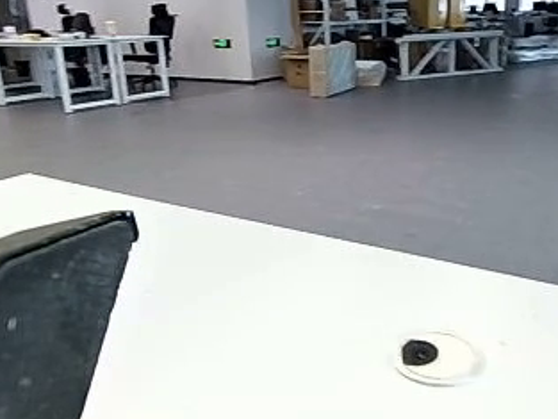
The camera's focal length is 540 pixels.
How far into the scene is point (x=389, y=309), counting from the camera (centimetres)? Leave out the unit.
=> 39.6
Need the closer of point (x=303, y=286) and point (x=246, y=377) to the camera.
=> point (x=246, y=377)
Say whether point (x=268, y=330) sits closer to the lens than point (x=389, y=377) does.
=> No
